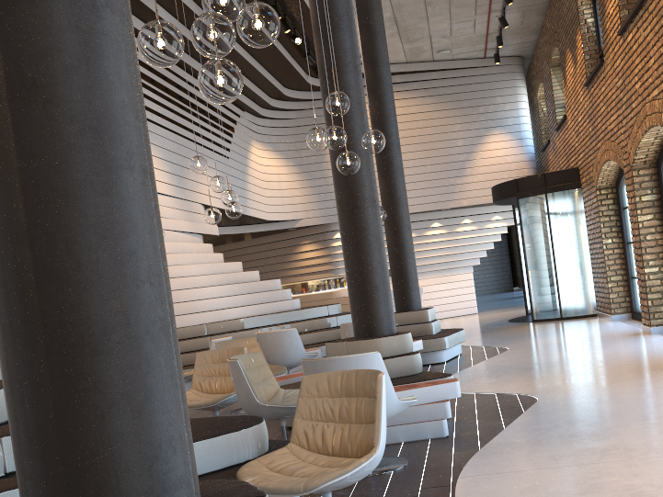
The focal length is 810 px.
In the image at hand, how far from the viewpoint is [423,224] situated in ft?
66.3

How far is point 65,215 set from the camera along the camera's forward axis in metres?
1.65

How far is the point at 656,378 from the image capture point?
6984mm

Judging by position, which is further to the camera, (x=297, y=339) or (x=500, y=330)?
(x=500, y=330)

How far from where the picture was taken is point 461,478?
4.50 m

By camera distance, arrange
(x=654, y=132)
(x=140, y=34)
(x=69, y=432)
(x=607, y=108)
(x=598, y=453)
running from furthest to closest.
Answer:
(x=607, y=108), (x=654, y=132), (x=598, y=453), (x=140, y=34), (x=69, y=432)

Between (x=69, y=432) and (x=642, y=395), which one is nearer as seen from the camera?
(x=69, y=432)

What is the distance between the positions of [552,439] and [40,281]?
4.21 m

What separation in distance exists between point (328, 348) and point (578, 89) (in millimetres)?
8958

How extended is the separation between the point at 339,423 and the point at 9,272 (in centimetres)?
250

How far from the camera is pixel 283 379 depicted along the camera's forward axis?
7.72 meters

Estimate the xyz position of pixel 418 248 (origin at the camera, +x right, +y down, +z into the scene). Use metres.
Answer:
(2.20, 0.01, 20.40)

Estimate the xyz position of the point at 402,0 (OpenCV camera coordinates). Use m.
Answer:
(1.29, -4.45, 14.95)

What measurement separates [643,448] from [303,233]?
15.7m

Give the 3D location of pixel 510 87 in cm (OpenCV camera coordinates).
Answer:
(433, -386, 1971)

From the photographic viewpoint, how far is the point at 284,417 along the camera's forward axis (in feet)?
19.4

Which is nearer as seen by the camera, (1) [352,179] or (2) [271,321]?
(1) [352,179]

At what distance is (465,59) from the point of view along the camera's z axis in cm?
1954

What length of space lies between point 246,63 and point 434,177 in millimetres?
5801

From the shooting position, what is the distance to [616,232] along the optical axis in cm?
1327

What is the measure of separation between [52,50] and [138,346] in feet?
2.01

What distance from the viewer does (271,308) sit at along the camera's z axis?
41.6 feet

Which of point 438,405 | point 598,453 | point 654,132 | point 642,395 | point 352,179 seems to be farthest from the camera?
point 654,132
